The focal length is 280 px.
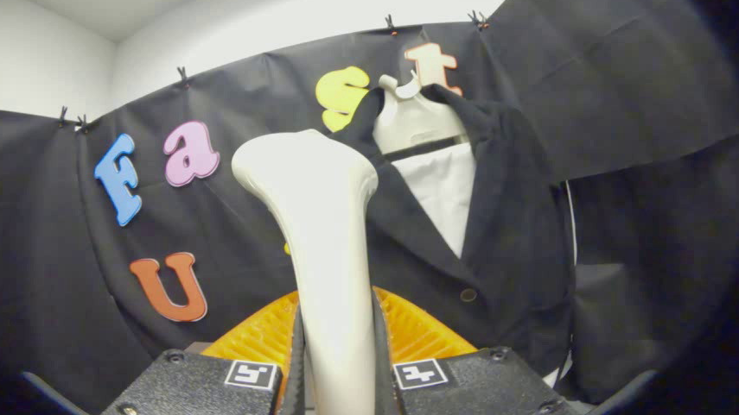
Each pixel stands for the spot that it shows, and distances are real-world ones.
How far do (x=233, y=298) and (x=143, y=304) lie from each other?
38.8 centimetres

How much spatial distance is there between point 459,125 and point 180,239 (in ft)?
2.707

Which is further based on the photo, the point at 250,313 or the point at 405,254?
the point at 250,313

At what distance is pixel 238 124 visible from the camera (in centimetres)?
73.0

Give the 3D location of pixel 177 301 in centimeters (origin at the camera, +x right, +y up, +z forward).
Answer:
(-61.7, -38.6, 71.0)

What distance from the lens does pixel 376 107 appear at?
390 millimetres

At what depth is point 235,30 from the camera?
87.5cm

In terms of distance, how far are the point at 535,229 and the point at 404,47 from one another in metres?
0.895

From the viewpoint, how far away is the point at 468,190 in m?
0.363

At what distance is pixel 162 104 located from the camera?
0.680 metres

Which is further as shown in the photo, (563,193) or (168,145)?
(563,193)

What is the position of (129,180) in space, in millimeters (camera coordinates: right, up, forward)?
(-788, 74, 659)

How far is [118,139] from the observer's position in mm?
642

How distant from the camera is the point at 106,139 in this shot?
63.3 cm

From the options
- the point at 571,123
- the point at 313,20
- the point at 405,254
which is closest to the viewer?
the point at 405,254

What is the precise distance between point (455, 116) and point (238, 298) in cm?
80.1

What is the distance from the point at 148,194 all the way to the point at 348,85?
765mm

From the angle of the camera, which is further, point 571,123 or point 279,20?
point 279,20

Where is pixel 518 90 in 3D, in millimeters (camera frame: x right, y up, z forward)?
(585, 488, 860)

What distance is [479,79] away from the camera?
0.930 metres

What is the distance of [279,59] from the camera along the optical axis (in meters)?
0.754

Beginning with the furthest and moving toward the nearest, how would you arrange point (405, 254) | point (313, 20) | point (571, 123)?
point (313, 20), point (571, 123), point (405, 254)

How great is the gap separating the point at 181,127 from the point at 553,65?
1.209 metres
